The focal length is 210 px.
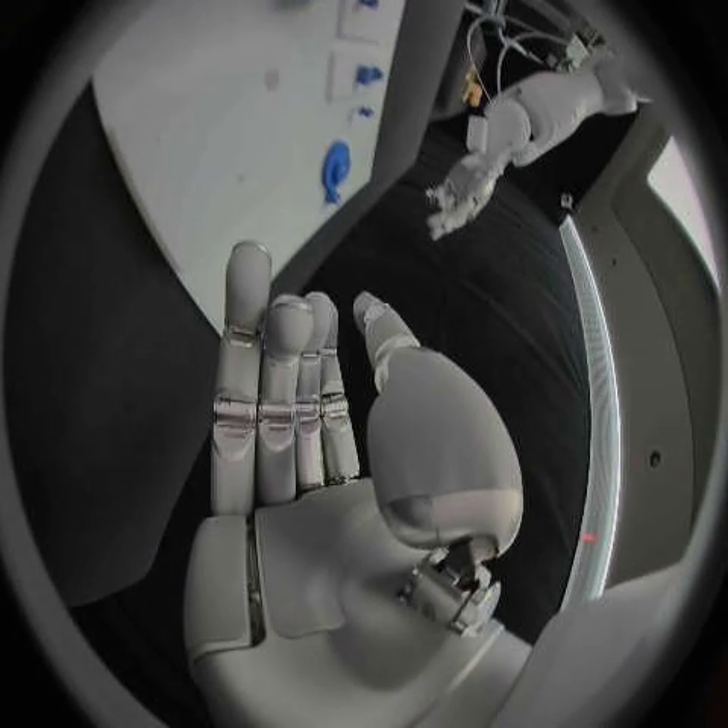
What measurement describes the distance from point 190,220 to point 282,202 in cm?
10.3

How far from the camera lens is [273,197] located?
16.8 cm

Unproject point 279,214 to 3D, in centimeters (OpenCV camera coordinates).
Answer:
(-8.3, -12.8, 18.8)

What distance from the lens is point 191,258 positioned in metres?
0.12

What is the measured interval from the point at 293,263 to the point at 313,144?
0.12 metres

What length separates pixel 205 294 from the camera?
0.15 metres

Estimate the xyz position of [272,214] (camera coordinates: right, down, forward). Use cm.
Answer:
(-8.8, -12.3, 17.9)

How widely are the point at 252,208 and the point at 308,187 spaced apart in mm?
82

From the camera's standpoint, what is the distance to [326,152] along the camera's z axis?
193mm

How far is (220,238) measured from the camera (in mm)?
140

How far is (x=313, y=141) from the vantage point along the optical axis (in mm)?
166

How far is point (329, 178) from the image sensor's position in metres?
0.22

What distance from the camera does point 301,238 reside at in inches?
9.59

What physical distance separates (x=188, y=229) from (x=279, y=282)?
0.14 metres

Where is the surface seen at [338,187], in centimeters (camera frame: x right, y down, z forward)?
(-2.7, -20.0, 25.0)

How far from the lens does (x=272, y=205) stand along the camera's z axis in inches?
6.77

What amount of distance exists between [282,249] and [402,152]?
0.36 meters

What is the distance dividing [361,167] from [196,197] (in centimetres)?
26.0
